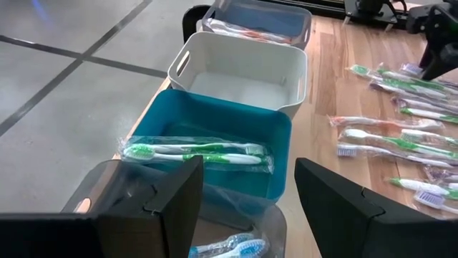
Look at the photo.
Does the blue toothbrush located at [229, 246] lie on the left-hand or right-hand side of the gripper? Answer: left
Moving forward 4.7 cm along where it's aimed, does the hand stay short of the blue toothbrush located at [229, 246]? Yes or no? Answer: yes
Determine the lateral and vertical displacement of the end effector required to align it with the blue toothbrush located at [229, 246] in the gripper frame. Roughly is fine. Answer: left by 0.01 m, then down by 0.14 m
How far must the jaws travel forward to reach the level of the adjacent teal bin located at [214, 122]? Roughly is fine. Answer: approx. 0.23 m
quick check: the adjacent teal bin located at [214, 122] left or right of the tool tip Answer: left
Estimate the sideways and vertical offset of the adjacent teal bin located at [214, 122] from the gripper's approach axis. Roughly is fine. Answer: left by 0.04 m, then down by 0.05 m
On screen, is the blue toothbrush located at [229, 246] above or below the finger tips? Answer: below
